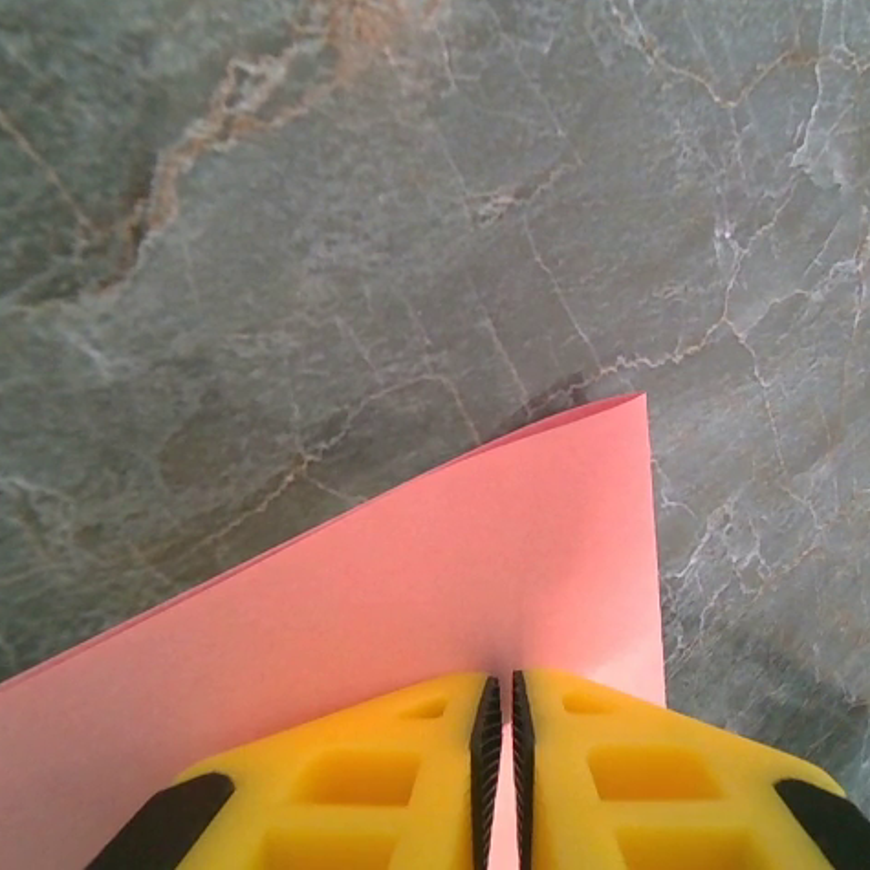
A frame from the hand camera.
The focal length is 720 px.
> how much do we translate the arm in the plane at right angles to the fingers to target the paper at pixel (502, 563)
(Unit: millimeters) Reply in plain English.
Move 0 millimetres right and 20 millimetres up to align with the paper.
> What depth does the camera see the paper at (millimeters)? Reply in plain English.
Looks like 86 millimetres.
